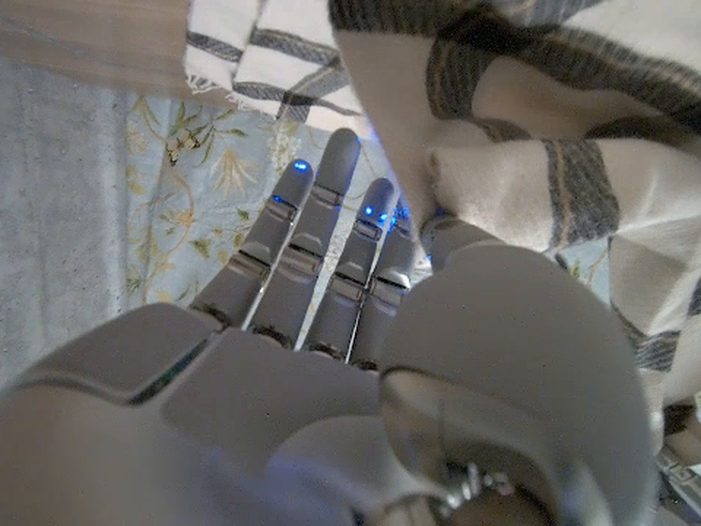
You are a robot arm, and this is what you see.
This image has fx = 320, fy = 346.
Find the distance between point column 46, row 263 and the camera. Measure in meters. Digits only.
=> 0.613
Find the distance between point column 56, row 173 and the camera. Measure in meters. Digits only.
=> 0.612
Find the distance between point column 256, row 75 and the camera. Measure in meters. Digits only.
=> 0.326
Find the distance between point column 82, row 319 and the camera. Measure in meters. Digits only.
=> 0.717
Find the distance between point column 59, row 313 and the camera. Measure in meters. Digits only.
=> 0.656
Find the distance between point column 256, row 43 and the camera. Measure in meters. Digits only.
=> 0.241
